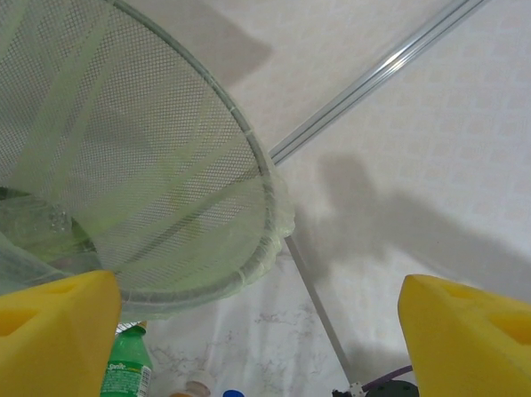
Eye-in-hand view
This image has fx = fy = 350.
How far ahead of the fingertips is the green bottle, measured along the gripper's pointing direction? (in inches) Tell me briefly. Close to 6 inches.
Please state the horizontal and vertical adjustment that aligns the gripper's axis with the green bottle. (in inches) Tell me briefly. Roughly 5 inches left and 10 inches down.
